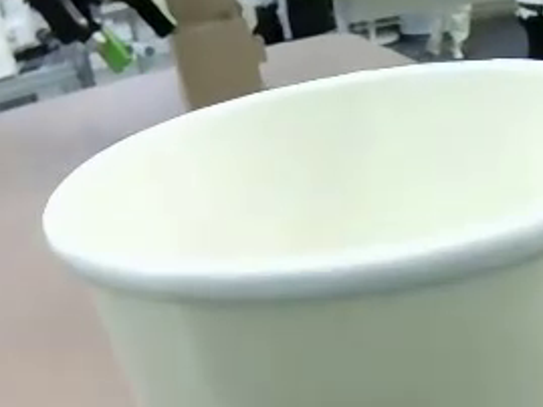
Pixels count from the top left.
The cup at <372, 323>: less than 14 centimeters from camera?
Yes.

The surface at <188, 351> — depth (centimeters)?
About 6.8 centimeters.

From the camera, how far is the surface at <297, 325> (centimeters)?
About 6.2 centimeters.

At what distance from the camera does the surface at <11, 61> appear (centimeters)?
About 233.4 centimeters.

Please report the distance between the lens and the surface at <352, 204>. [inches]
About 5.1 inches.

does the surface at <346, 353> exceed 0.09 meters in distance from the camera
No.

